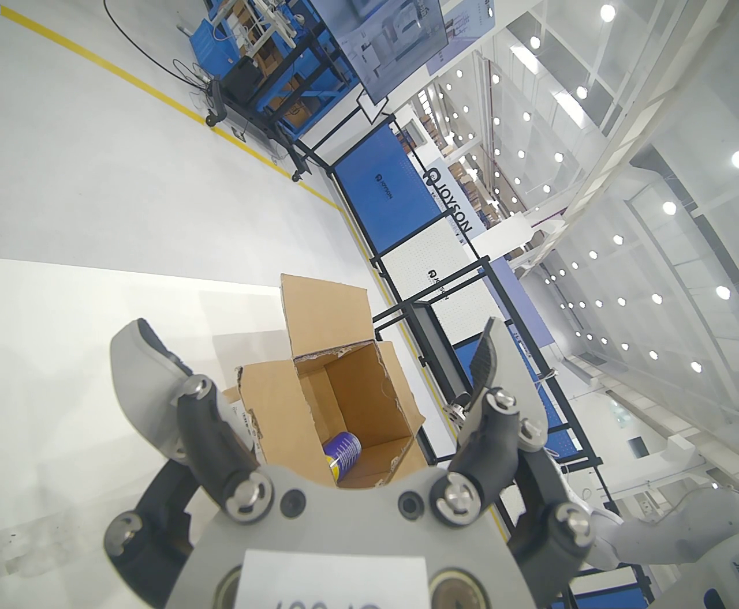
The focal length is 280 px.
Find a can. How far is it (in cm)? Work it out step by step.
Pixel: (342, 451)
Opposite edges: (328, 441), (352, 465)
Apparent size = sqrt((352 - 328)**2 + (465 - 441)**2) = 34 px
True size ~ 6.3 cm
Depth = focal length * true size / apparent size = 280 * 6.3 / 34 = 51.9 cm
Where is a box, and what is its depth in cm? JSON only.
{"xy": [342, 379], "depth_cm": 67.4}
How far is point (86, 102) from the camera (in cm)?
118.1
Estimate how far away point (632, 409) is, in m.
4.325
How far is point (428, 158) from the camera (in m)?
3.724
